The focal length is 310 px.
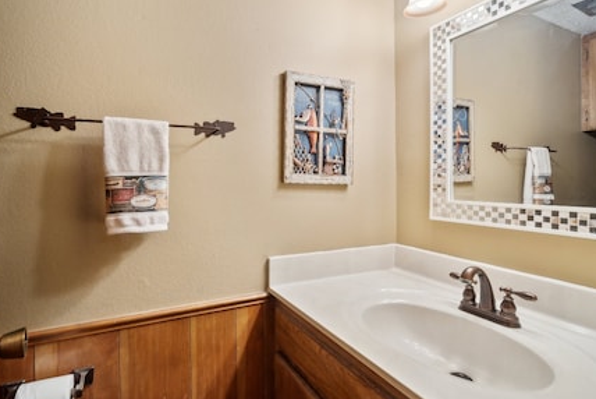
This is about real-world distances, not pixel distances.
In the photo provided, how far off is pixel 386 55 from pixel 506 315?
1059mm

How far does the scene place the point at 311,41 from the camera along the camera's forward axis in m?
1.17

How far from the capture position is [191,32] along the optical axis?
0.96 meters

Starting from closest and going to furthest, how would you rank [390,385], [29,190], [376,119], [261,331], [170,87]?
[390,385], [29,190], [170,87], [261,331], [376,119]

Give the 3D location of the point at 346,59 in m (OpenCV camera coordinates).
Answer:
(0.19, -0.58, 1.25)

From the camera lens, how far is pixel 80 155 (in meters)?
0.83

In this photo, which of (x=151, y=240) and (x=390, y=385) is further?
(x=151, y=240)

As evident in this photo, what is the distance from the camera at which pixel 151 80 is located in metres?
0.91

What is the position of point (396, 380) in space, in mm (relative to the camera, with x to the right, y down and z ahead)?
(181, 342, 632)

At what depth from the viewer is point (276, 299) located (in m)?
1.11

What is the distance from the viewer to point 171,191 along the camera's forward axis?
37.9 inches

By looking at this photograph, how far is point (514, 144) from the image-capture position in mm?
1023

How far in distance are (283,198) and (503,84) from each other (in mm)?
821

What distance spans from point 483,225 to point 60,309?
134 cm

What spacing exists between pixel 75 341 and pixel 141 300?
0.20m

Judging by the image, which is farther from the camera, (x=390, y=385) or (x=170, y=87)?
(x=170, y=87)

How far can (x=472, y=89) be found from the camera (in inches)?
44.5

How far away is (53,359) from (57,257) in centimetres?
29

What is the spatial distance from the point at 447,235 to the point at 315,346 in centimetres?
67

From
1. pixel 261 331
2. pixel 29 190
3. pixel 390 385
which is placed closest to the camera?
pixel 390 385

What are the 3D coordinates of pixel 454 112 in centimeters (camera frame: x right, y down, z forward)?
(56, -33, 118)

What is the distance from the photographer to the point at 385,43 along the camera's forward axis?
135 centimetres
